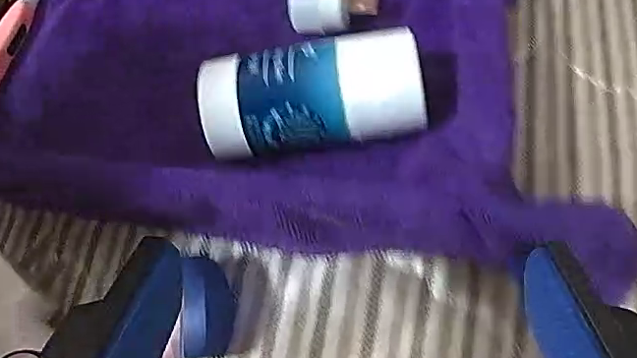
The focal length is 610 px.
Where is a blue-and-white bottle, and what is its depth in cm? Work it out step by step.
Pixel: (313, 92)
Edge pixels: (199, 112), (424, 78)
Size in the image = √((424 - 199)² + (112 - 78)²) = 228 px
Physical size ≈ 7.5 cm
Distance = focal length × physical size / size in the image = 610 × 7.5 / 228 = 20.1 cm
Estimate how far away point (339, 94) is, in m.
0.194
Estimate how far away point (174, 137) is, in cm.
23.2
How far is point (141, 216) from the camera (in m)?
0.201
